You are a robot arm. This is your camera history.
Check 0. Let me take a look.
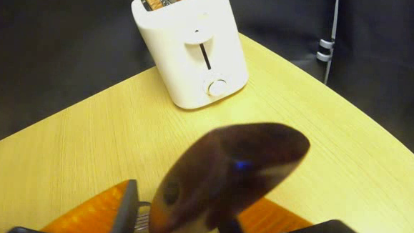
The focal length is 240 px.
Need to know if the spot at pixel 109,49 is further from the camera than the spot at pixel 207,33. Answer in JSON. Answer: {"value": true}
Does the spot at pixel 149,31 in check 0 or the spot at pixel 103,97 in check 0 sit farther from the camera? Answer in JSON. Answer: {"value": "spot at pixel 103,97 in check 0"}
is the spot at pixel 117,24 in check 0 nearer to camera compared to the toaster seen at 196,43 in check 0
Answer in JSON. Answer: {"value": false}
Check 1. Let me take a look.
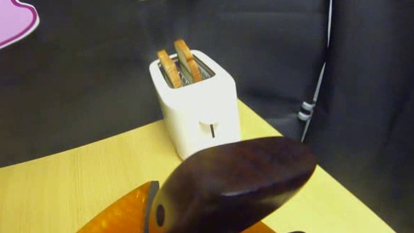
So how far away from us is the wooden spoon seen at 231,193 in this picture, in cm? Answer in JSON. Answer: {"value_cm": 5.3}
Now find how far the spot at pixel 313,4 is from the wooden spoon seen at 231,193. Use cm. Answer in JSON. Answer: {"value_cm": 55.7}
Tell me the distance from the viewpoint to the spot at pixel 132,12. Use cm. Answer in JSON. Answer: {"value_cm": 34.9}
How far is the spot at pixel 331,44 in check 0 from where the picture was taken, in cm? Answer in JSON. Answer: {"value_cm": 49.4}
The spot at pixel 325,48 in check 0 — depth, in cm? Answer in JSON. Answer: {"value_cm": 51.7}
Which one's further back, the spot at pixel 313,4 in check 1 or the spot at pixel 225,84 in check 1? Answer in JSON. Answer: {"value": "spot at pixel 313,4 in check 1"}
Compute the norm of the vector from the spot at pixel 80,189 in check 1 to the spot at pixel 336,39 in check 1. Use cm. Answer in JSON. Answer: {"value_cm": 68.3}
